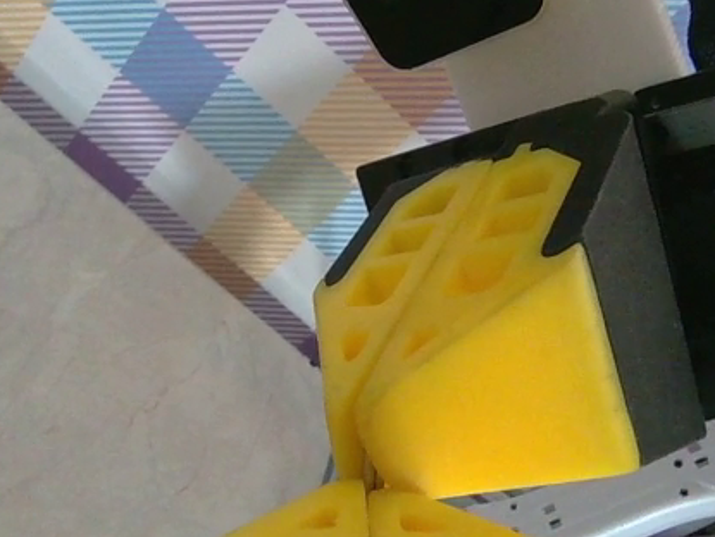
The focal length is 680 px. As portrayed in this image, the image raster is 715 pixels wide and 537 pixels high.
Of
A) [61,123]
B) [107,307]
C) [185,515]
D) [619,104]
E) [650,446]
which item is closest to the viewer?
[650,446]

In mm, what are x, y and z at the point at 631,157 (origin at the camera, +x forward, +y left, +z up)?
(113, -46, 19)

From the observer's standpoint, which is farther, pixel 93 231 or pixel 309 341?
pixel 309 341

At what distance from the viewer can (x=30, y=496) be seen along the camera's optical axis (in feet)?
1.483

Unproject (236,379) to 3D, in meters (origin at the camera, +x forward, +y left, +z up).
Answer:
(0.659, 0.117, -0.108)

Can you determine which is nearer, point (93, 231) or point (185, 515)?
point (185, 515)

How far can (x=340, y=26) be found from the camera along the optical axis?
652 millimetres

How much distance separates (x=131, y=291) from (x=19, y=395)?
16.2cm

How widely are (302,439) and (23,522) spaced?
0.281 meters

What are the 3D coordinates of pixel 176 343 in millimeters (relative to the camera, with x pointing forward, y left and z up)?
(634, 168, -70)

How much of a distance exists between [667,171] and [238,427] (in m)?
0.542

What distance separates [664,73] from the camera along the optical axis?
0.464 ft

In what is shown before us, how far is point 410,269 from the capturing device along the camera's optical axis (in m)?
0.111

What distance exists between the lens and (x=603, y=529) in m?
0.441

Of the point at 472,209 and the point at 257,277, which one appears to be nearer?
the point at 472,209

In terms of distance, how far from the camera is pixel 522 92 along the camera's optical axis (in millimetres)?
151

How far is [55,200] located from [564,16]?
0.599m

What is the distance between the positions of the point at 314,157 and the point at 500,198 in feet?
2.027

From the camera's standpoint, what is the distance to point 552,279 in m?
0.088

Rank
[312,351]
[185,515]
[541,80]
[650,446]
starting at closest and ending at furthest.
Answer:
[650,446], [541,80], [185,515], [312,351]

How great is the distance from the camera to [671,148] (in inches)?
5.25

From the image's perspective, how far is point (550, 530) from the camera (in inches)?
18.03

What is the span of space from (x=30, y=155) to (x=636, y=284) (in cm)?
66.6
